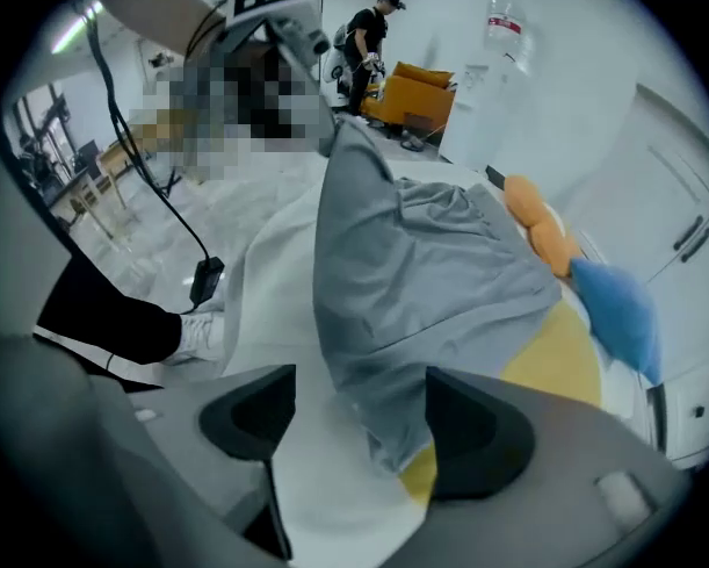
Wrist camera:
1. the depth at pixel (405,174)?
299 mm
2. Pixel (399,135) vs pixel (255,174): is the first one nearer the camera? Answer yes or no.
no
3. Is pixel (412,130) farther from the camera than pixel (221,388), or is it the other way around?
pixel (412,130)
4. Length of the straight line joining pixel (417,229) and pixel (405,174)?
207 mm
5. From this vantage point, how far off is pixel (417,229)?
166 mm
